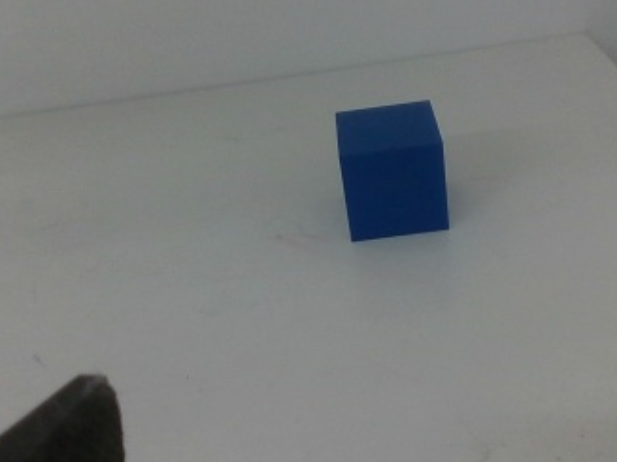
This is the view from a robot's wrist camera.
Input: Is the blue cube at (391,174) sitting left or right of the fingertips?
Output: Hmm, right.
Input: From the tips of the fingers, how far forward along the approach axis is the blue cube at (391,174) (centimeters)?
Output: Still 29.4 centimeters.
